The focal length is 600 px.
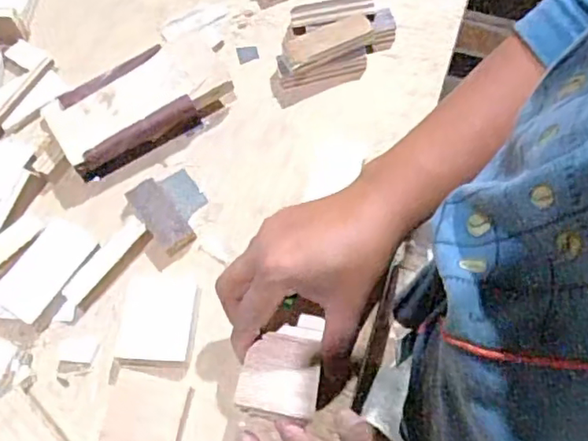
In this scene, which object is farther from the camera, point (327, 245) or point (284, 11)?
point (284, 11)

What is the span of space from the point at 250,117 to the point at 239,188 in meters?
0.076

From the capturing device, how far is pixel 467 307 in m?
0.271

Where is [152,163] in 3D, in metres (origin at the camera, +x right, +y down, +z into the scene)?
(-0.122, -0.049, 0.512)

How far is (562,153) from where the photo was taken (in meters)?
0.234

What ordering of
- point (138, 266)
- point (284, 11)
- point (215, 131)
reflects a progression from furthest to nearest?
point (284, 11) → point (215, 131) → point (138, 266)

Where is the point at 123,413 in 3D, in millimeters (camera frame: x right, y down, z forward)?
(-114, 130, 400)

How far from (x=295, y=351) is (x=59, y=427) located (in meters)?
0.172

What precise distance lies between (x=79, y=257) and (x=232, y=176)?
5.41 inches

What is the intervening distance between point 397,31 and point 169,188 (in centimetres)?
25.6

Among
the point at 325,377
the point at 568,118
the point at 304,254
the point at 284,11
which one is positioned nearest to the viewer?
the point at 568,118

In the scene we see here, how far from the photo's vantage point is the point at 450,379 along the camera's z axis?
10.70 inches

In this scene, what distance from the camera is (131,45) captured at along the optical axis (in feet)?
1.932

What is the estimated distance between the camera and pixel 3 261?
0.464 meters

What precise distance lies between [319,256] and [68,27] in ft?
1.303

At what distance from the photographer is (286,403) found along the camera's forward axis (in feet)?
1.258

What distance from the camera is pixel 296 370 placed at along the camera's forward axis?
15.39 inches

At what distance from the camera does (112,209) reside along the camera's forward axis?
494 millimetres

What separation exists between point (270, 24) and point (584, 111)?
1.322 ft

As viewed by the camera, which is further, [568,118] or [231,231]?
[231,231]

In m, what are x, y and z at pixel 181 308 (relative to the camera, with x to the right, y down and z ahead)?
(-0.085, 0.066, 0.450)

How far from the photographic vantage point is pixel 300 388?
0.386 meters

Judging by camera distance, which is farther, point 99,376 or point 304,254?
point 99,376
